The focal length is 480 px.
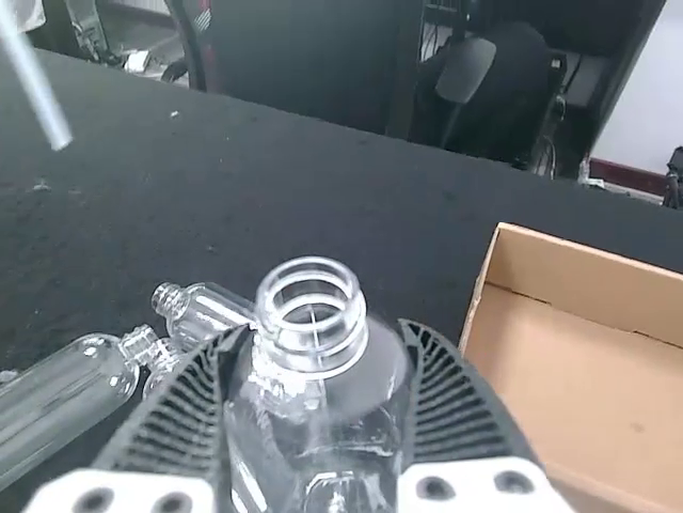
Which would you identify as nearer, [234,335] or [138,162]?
[234,335]

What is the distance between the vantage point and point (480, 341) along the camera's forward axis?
0.952 feet

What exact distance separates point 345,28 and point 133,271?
0.523 metres

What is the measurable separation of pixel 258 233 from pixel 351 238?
0.218ft

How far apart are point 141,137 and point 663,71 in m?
1.513

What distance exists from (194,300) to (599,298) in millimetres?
246

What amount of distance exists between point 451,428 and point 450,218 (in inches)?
11.44

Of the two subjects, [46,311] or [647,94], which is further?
[647,94]

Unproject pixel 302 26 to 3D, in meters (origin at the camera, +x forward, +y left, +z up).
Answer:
(0.718, 0.049, 0.331)

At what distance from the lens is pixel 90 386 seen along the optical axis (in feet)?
0.854

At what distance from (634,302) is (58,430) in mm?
323

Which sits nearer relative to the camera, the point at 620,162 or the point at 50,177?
the point at 50,177

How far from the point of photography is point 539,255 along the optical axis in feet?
0.970

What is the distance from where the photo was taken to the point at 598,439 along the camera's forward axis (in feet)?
0.825

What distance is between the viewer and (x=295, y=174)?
1.289 feet

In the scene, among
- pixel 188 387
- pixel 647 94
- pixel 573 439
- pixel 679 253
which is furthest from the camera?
pixel 647 94

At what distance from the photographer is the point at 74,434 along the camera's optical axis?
9.68 inches

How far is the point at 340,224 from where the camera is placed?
356mm

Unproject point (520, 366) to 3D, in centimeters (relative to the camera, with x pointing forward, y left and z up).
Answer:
(28.0, -10.6, -6.6)

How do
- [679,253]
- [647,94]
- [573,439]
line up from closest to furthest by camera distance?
[573,439]
[679,253]
[647,94]

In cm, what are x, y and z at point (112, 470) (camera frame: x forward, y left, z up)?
(7.9, 3.6, -3.6)

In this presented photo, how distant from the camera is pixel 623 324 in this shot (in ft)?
0.971

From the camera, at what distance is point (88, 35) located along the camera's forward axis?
1.431 m
